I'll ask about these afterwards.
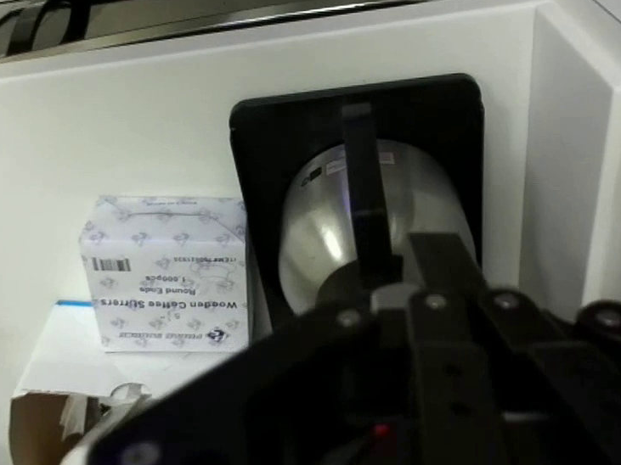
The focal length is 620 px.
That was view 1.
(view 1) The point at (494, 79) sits 523mm from the camera.
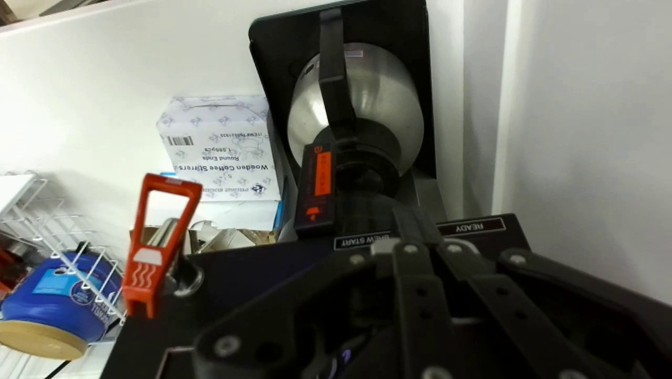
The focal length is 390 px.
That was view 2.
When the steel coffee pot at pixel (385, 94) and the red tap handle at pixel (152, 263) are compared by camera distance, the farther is the steel coffee pot.
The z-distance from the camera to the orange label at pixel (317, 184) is 246mm.
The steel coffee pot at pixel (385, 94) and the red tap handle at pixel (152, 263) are 319mm apart.
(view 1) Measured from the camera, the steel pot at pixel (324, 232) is 485mm away.
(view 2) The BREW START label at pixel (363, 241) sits 216mm from the camera.
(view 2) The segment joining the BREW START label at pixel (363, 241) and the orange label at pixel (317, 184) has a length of 51mm.
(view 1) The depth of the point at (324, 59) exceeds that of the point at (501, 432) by 426mm.
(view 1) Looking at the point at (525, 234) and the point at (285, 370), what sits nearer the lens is the point at (285, 370).
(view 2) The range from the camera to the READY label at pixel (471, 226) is 208mm.
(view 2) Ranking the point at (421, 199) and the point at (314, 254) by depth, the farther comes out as the point at (421, 199).
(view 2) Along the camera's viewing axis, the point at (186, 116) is 502mm out.
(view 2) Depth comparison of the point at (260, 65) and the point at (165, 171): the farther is the point at (165, 171).
